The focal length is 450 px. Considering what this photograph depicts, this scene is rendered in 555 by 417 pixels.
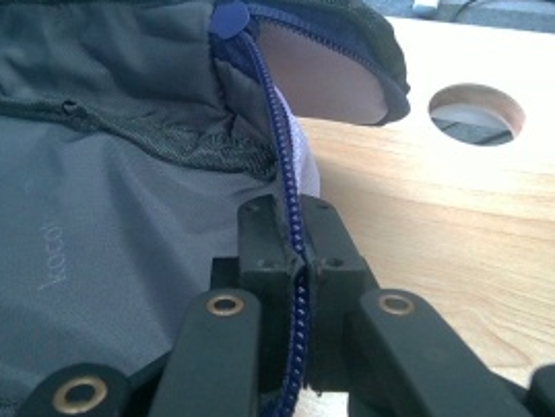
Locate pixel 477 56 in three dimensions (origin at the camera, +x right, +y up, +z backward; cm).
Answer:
(12.2, 9.3, -28.3)

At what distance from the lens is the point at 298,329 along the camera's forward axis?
0.079 meters

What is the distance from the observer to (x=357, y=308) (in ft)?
0.237

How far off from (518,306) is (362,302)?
144 mm

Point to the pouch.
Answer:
[15, 197]

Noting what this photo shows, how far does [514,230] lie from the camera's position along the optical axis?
20.8 cm

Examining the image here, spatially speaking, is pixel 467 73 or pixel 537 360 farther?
pixel 467 73

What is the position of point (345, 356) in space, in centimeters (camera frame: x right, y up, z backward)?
(1.2, -2.6, -7.9)

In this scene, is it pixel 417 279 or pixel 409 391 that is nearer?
pixel 409 391

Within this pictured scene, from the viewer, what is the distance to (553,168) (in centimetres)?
22.8

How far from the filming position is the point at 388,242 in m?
0.207

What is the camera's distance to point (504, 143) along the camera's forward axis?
0.242 metres

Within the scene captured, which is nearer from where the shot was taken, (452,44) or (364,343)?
(364,343)

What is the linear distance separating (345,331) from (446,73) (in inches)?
9.41

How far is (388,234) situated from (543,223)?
6.9cm

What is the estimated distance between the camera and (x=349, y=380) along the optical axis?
0.080 m

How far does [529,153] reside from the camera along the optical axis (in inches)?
9.24

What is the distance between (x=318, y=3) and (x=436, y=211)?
118 mm
